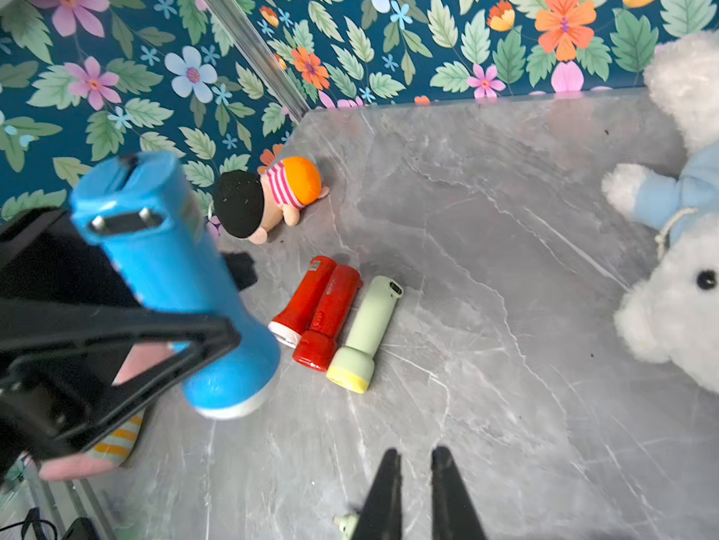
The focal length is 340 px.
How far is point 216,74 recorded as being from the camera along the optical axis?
720mm

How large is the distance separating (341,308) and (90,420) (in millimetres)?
285

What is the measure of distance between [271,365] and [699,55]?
1.330ft

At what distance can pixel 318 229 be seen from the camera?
1.876 ft

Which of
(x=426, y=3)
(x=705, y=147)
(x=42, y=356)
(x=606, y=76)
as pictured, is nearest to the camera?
(x=42, y=356)

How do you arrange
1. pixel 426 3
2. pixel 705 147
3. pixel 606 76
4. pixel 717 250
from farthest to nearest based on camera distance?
pixel 426 3
pixel 606 76
pixel 705 147
pixel 717 250

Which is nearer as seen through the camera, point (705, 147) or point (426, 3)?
point (705, 147)

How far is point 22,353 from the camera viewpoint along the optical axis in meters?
0.131

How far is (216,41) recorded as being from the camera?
0.708 m

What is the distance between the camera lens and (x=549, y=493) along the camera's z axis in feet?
0.821

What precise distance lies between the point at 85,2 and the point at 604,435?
0.843 m

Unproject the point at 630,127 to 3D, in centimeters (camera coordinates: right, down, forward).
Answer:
(31.5, -15.5, 36.0)

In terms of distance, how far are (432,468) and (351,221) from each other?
1.543 feet

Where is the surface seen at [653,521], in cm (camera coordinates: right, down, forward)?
(20.2, 16.2, 21.1)

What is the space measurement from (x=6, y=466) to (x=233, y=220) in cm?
43.6

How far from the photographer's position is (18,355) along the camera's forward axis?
0.429 feet

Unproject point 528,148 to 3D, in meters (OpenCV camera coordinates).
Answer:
(0.224, -0.149, 0.425)

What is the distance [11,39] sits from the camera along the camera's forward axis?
1.767 ft

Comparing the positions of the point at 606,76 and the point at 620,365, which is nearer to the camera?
the point at 620,365

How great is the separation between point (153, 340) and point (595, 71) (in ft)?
1.715

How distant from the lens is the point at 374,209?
52.5 centimetres

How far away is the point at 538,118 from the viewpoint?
0.443 meters

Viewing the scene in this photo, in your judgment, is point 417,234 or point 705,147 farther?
point 417,234
